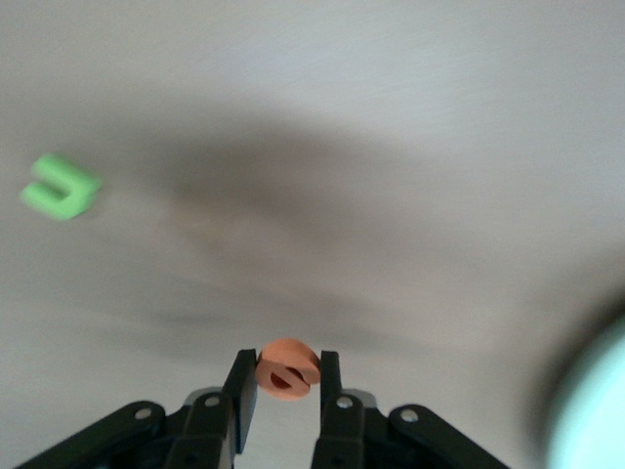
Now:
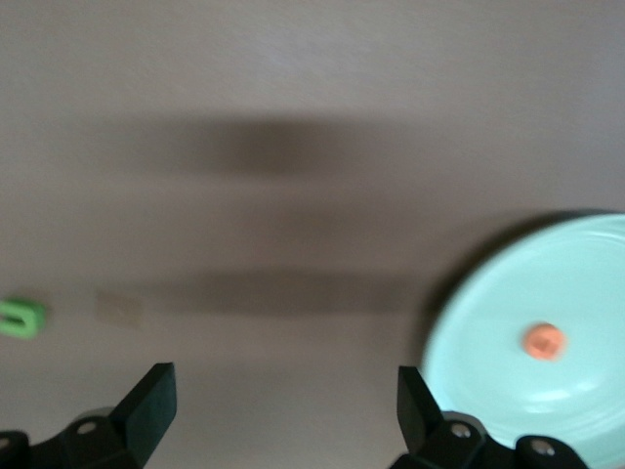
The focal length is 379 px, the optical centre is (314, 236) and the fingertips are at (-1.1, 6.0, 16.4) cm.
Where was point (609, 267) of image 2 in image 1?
out of view
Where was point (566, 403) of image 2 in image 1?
out of view
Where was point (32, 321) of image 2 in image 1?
[81, 200]
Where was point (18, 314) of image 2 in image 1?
[66, 184]
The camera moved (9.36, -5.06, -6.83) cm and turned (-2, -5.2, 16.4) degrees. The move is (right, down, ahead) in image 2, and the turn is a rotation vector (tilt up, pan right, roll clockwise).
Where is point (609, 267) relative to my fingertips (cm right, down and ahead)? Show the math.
Match in image 1: out of view, so can't triangulate
Depth: about 23.7 cm
Right of the camera: about 18.7 cm
Down from the camera: about 2.0 cm
Offset = (right, down, depth) - fingertips = (18.7, 2.0, 23.7) - (-1.1, 6.0, 16.4) = (19.8, -4.0, 7.3) cm
Between the fingers? no
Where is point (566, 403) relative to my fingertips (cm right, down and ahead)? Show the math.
Match in image 1: out of view, so can't triangulate
Depth: about 27.2 cm
Right of the camera: about 18.3 cm
Down from the camera: about 12.1 cm
Offset = (right, down, depth) - fingertips = (18.3, 12.1, 27.2) - (-1.1, 6.0, 16.4) = (19.4, 6.1, 10.8) cm
Between the fingers? no
